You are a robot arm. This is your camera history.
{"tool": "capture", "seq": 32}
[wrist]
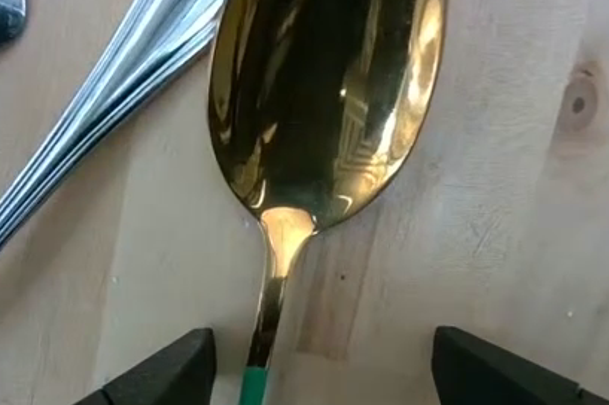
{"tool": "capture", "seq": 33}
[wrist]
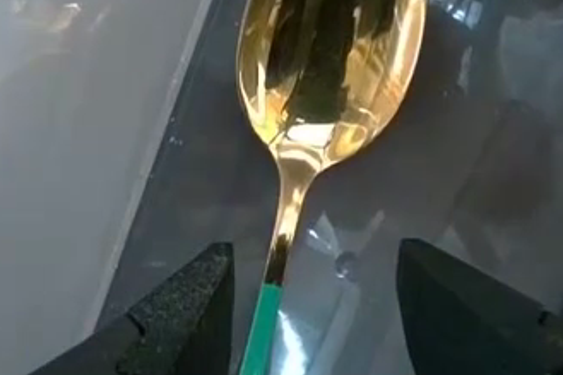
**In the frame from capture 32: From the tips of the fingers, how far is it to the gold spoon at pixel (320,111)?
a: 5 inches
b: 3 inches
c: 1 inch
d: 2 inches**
d

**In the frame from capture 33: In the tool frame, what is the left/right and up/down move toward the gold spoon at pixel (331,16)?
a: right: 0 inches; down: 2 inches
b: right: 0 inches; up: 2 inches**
b

